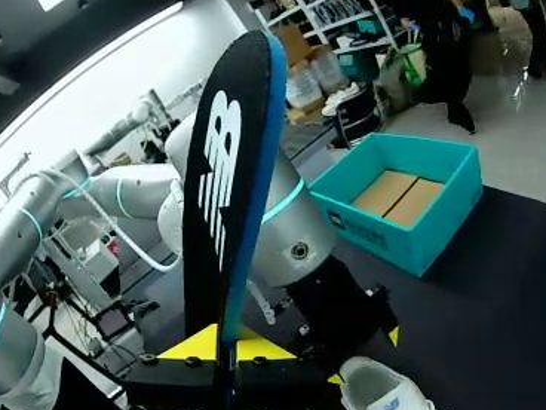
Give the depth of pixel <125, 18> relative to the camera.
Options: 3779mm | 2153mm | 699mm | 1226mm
3779mm
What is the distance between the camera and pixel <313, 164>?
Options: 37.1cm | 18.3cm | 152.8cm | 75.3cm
152.8cm
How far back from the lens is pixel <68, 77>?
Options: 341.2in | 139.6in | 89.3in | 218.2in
139.6in
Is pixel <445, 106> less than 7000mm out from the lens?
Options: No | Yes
Yes
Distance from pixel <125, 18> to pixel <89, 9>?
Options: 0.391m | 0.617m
0.617m
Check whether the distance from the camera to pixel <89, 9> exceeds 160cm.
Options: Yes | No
Yes
